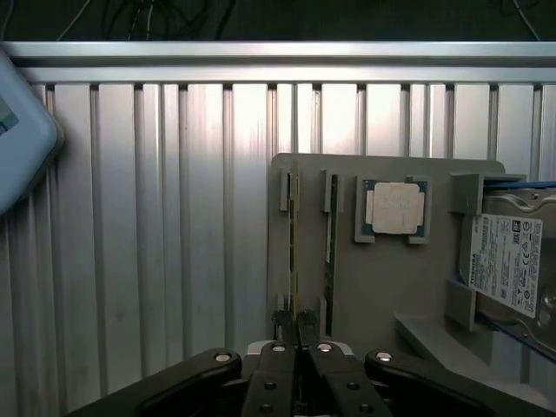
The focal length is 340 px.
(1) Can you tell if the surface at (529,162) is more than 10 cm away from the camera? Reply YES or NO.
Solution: YES.
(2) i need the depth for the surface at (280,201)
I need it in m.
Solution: Roughly 0.283 m.
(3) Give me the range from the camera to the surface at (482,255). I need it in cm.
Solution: Estimated at 26.1 cm.
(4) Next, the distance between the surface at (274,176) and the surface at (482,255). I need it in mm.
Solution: About 178 mm.
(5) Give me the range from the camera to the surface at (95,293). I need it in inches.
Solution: About 12.3 in from the camera.
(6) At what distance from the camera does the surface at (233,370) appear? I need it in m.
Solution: Roughly 0.095 m from the viewpoint.
